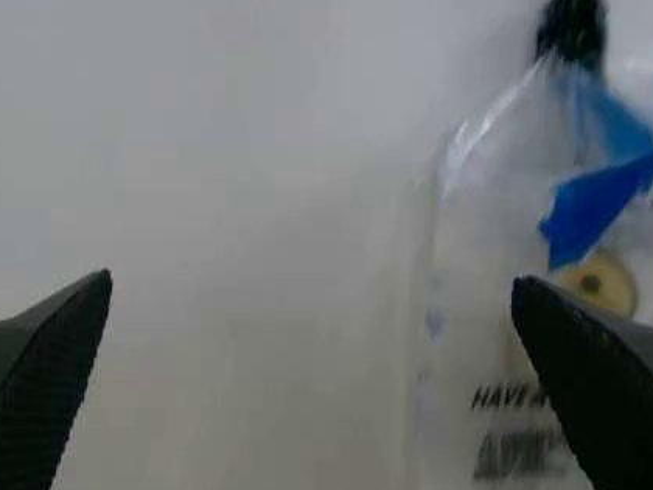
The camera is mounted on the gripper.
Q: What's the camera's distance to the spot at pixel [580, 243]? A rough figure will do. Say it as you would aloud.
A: four hundred eighty-one millimetres
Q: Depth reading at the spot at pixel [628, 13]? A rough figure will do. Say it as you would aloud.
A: five hundred twenty-one millimetres
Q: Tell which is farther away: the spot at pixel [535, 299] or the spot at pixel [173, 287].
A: the spot at pixel [173, 287]
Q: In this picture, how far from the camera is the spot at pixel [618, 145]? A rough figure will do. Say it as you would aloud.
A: four hundred ninety-one millimetres
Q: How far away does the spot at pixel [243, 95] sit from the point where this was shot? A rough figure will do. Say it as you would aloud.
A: four hundred sixty-eight millimetres
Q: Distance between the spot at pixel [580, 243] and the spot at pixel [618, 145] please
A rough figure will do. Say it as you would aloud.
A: seventy-six millimetres
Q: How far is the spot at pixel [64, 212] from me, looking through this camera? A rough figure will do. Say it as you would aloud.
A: four hundred forty-nine millimetres
